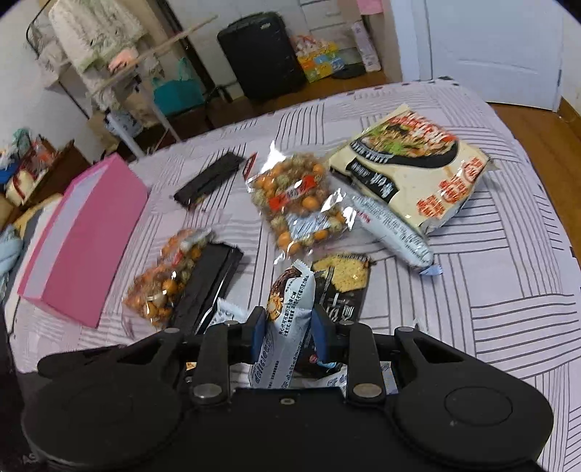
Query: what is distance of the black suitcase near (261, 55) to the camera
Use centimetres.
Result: 120.1
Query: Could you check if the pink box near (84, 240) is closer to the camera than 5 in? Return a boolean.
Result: False
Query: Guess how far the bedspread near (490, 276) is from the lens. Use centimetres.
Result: 19.7
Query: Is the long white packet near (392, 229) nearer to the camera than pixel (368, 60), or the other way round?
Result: long white packet near (392, 229)
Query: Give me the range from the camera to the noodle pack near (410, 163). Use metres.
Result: 0.234
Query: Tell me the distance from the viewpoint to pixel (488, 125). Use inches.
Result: 11.8
